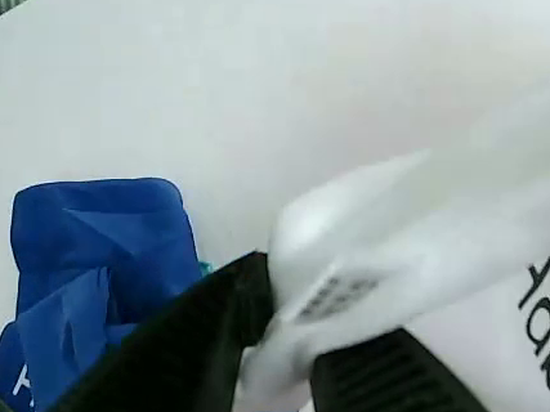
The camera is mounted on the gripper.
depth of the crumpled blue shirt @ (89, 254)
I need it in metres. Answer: It's 0.352 metres away.
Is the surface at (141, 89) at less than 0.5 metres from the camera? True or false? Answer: true
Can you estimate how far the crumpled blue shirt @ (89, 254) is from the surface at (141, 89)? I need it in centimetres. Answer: It comes to 11.8 centimetres.
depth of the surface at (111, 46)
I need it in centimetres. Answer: 41.6 centimetres or so.
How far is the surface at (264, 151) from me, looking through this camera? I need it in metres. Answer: 0.349 metres or so.
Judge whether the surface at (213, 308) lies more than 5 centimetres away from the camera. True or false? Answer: true
